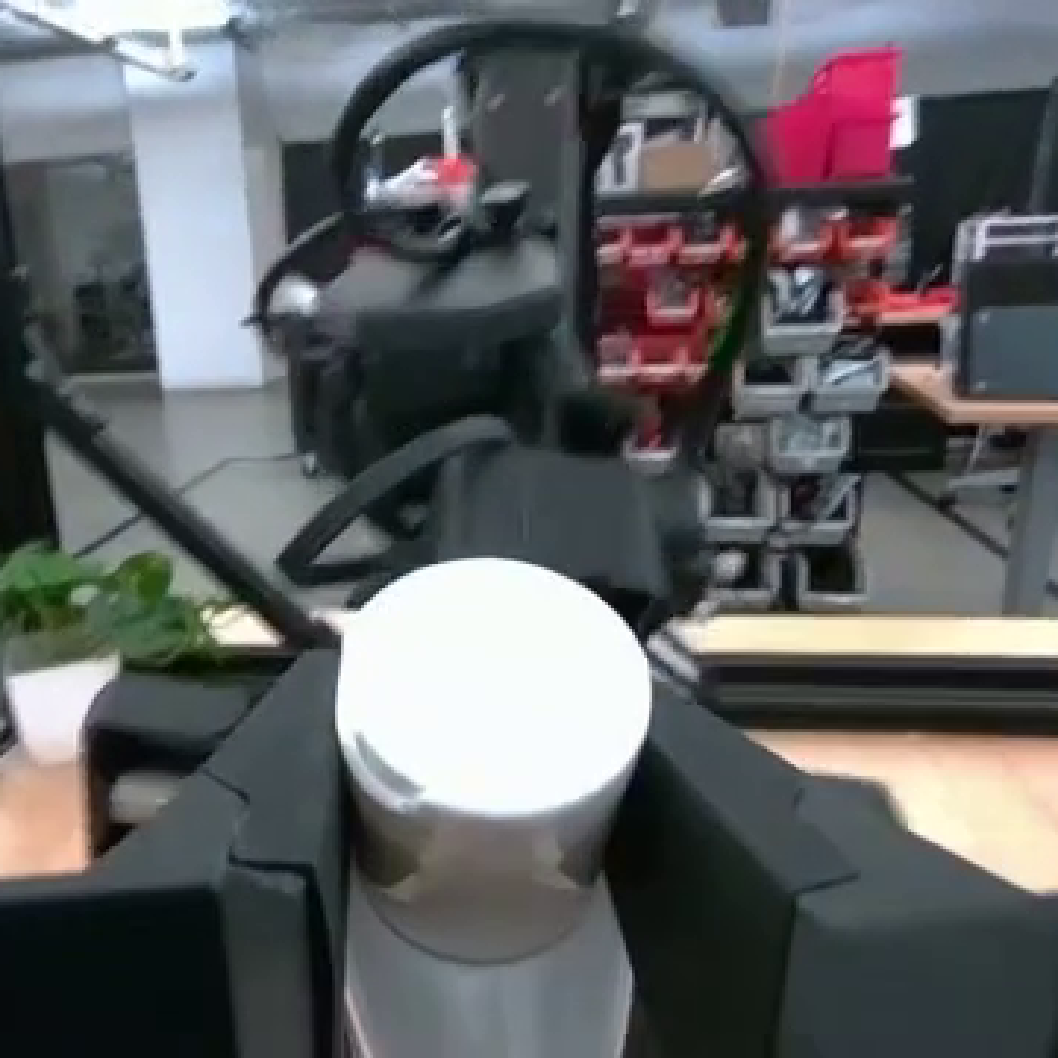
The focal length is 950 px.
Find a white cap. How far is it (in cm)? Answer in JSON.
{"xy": [492, 718], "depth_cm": 8.2}
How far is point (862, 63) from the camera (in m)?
1.999
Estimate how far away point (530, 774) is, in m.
0.078
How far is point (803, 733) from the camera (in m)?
0.583
